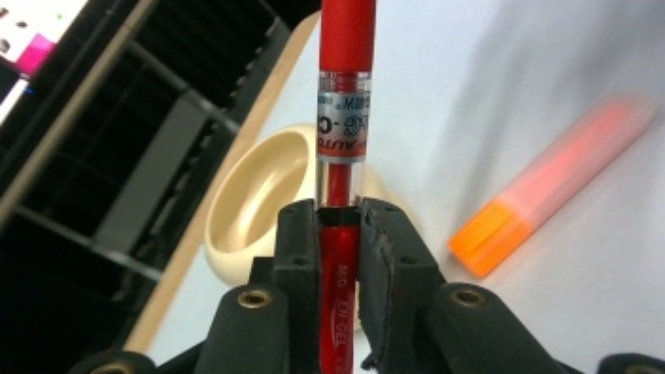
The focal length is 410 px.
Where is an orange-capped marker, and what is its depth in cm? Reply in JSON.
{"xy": [599, 136], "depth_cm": 20.0}
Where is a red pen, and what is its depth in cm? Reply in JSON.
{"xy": [356, 29], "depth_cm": 8.0}
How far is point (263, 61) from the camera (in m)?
2.393
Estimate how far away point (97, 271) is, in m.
1.752
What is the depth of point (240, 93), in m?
2.381
